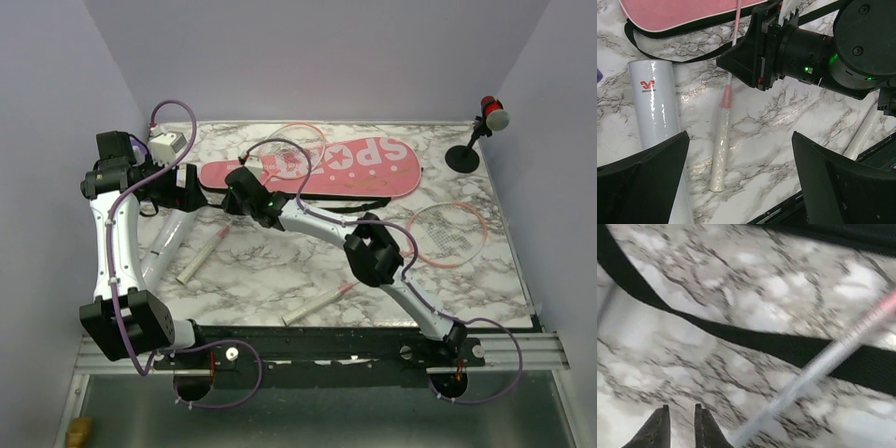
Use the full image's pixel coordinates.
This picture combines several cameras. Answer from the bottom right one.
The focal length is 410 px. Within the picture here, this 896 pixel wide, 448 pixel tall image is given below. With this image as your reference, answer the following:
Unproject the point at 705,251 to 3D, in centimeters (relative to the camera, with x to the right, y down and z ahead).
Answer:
(-2.2, -4.3, 21.1)

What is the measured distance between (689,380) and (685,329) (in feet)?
0.09

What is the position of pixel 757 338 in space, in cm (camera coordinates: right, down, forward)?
(0.5, 0.2, 19.2)

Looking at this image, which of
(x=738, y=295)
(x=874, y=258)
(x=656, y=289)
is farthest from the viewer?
(x=656, y=289)

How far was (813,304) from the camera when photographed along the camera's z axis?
186 millimetres

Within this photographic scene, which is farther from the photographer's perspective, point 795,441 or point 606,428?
point 606,428

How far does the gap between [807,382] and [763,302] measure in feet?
0.16

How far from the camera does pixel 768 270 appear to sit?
0.20m

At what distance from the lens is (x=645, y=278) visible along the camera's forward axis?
227 mm

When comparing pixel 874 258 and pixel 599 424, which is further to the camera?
pixel 599 424

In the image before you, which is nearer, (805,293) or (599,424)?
(805,293)

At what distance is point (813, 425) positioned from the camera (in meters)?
0.18

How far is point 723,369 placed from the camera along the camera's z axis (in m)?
0.20

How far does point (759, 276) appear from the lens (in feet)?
0.65

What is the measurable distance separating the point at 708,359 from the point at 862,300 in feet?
0.26

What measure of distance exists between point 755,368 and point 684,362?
41 mm

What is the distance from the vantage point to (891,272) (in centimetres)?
17.4

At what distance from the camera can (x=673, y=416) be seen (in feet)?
0.70

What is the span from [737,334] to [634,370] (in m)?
0.07

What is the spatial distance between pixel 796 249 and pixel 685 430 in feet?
0.35

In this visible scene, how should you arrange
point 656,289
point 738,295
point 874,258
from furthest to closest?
1. point 656,289
2. point 738,295
3. point 874,258

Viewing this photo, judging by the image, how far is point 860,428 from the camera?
0.17m

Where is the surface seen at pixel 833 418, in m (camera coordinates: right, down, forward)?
(0.037, 0.036, 0.179)
